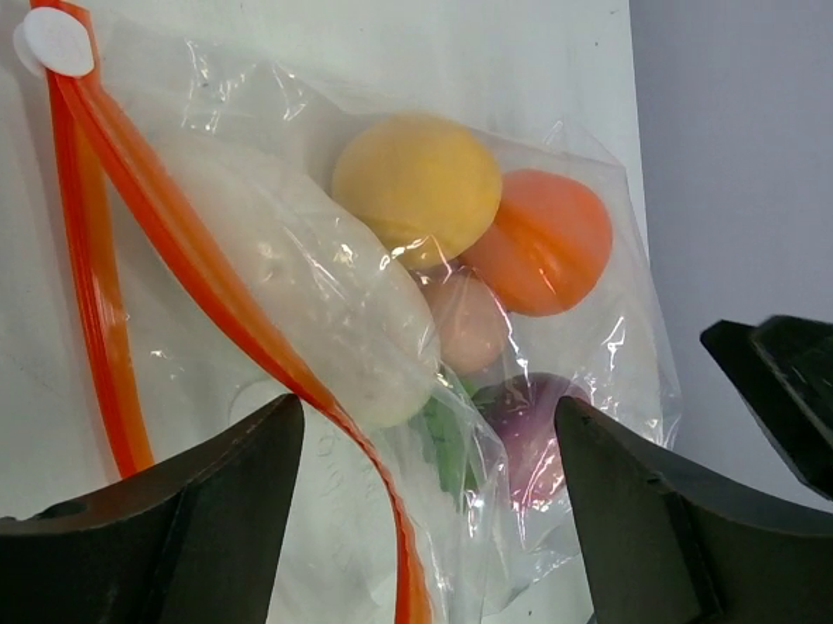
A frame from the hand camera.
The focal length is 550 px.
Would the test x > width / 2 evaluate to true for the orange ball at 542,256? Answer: yes
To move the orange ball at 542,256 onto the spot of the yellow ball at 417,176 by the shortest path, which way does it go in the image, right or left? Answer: left
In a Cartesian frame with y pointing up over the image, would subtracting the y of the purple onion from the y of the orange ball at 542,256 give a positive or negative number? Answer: positive
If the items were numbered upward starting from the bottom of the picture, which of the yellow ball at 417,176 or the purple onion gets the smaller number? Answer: the purple onion
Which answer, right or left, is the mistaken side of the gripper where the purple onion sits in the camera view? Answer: left
